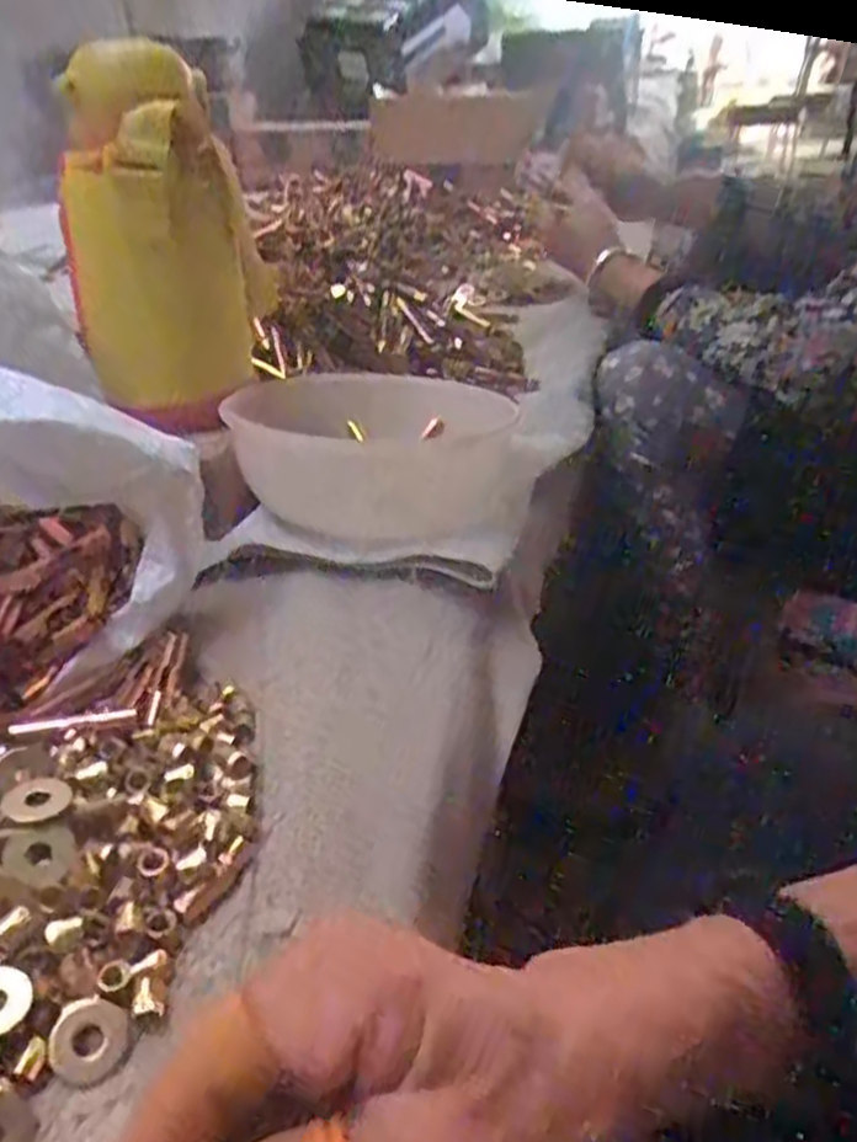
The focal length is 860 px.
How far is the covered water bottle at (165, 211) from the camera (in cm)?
46.1
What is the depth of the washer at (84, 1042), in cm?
24.6
